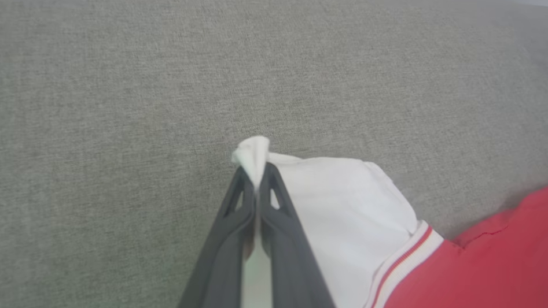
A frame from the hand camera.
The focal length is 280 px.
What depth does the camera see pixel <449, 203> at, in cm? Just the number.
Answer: 20.7
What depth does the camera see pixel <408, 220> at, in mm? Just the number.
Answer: 178
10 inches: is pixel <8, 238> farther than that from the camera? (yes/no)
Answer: No.
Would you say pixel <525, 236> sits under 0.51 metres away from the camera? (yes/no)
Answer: Yes.
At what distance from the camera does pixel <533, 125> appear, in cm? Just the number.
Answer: 26.1
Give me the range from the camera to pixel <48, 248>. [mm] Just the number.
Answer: 138
